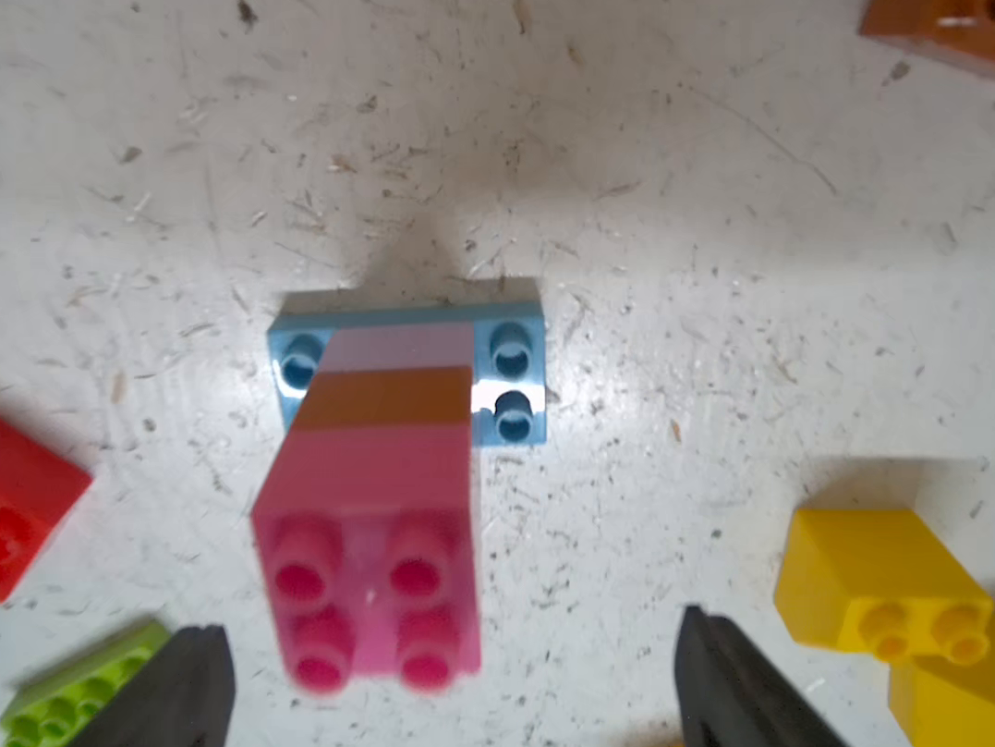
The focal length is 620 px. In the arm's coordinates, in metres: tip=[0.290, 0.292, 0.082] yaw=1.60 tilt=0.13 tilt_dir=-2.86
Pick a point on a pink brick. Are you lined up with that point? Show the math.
Pink brick: at (365, 501)
Spot straight below the gripper: (445, 665)
Offset right in the picture ~ -0.011 m
Offset up in the picture ~ 0.026 m
Picture right, in the arm's axes = (cos(yaw), sin(yaw)) = (cos(1.60), sin(1.60)) = (-0.029, 1.000)
Picture up, in the arm's axes = (-sin(yaw), cos(yaw)) = (-1.000, -0.029)
Move = offset right * picture right + offset up * picture up = -0.011 * (-0.029, 1.000) + 0.026 * (-1.000, -0.029) = (-0.026, -0.012) m
New position = tip + move = (0.290, 0.292) + (-0.026, -0.012) = (0.264, 0.280) m
Distance to move = sqrt((-0.026)**2 + (-0.012)**2) = 0.029 m
Lined up (within 0.02 m)? 0.029 >= 0.02, so no
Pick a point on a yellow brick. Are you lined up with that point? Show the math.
Yellow brick: at (876, 593)
Spot straight below the gripper: (445, 665)
Offset right in the picture ~ 0.096 m
Offset up in the picture ~ -0.024 m, ignoring height (the point only appears above the landing spot because of the viewpoint)
Picture right, in the arm's axes = (cos(yaw), sin(yaw)) = (cos(1.60), sin(1.60)) = (-0.029, 1.000)
Picture up, in the arm's axes = (-sin(yaw), cos(yaw)) = (-1.000, -0.029)
Move = offset right * picture right + offset up * picture up = 0.096 * (-0.029, 1.000) + (-0.024) * (-1.000, -0.029) = (0.021, 0.097) m
New position = tip + move = (0.290, 0.292) + (0.021, 0.097) = (0.311, 0.389) m
Distance to move = sqrt(0.021**2 + 0.097**2) = 0.099 m
Lined up (within 0.02 m)? 0.099 >= 0.02, so no
